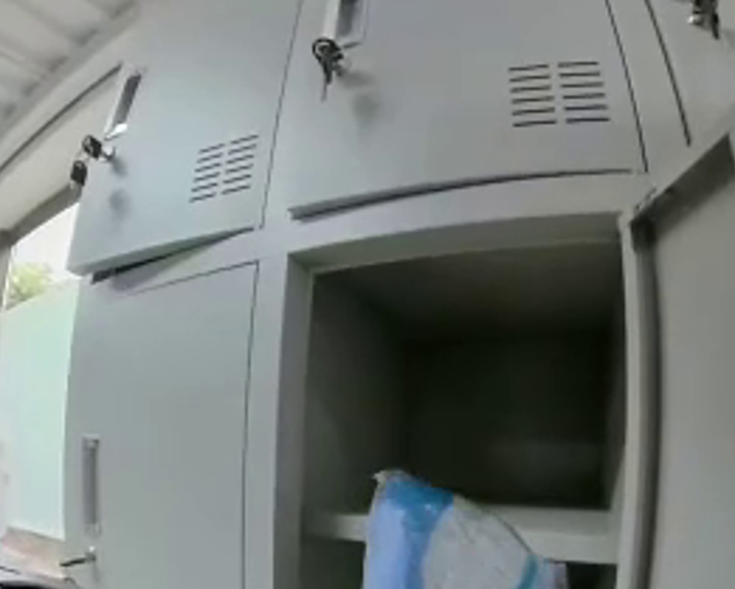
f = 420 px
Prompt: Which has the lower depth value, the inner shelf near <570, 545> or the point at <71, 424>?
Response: inner shelf near <570, 545>

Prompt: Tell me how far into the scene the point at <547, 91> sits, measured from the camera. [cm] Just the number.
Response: 31.2

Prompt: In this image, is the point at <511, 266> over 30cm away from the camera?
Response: yes

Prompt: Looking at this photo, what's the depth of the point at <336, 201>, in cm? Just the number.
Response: 34.7

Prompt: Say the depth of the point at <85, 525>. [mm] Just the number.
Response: 372

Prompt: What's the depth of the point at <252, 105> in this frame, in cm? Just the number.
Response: 44.1

